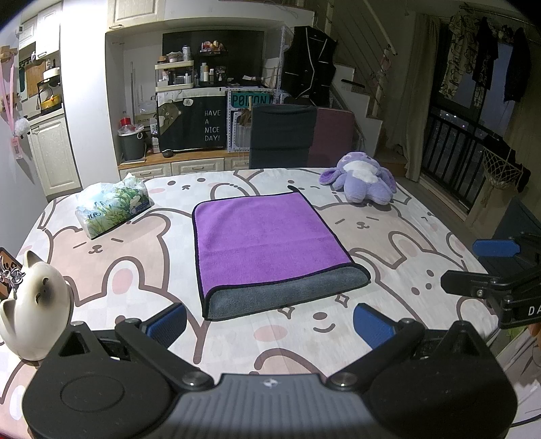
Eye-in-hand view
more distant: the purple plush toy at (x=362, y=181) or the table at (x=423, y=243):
the purple plush toy
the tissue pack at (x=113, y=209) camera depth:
49 centimeters
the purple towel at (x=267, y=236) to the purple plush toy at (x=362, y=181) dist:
33 centimeters
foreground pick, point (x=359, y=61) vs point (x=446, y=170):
point (x=359, y=61)
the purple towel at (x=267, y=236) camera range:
53 centimeters
